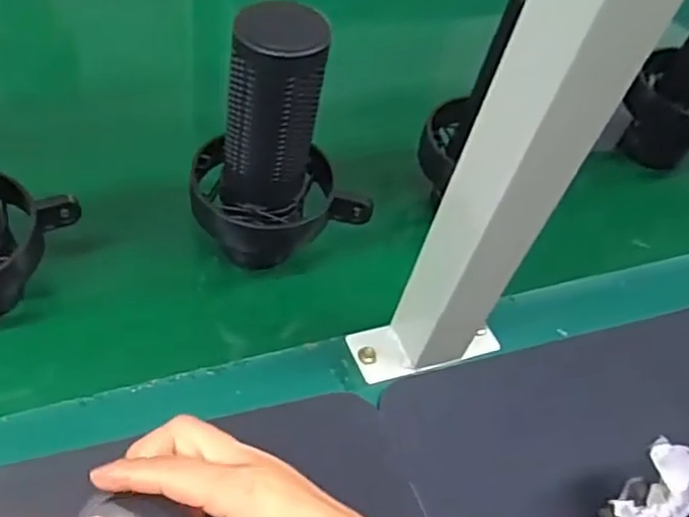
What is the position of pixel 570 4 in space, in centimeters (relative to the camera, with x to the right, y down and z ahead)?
(7.7, -8.8, 26.3)

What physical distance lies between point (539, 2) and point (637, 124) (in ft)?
1.222

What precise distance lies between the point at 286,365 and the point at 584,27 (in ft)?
0.823

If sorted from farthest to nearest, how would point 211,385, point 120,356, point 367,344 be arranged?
point 120,356
point 367,344
point 211,385

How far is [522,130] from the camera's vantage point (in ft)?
0.976

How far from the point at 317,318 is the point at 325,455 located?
164 millimetres

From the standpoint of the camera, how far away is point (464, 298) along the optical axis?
379 mm

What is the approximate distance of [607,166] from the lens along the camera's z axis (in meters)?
0.639

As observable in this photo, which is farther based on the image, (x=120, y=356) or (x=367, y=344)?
(x=120, y=356)

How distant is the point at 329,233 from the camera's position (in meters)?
0.520

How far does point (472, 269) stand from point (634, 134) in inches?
13.02

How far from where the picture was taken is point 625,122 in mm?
618

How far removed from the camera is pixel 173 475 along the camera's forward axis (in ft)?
0.872

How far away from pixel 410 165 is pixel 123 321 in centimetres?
25.6

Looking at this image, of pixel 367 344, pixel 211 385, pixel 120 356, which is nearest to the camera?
pixel 211 385

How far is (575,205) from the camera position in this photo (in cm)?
67.6

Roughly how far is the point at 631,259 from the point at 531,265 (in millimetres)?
105

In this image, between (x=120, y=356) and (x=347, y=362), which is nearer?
(x=347, y=362)

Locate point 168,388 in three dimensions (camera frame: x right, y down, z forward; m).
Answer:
(-0.111, 0.082, 0.389)

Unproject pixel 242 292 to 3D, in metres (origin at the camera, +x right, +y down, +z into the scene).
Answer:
(-0.085, 0.029, 0.524)

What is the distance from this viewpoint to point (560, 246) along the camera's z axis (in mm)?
698

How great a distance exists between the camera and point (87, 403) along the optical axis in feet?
1.233
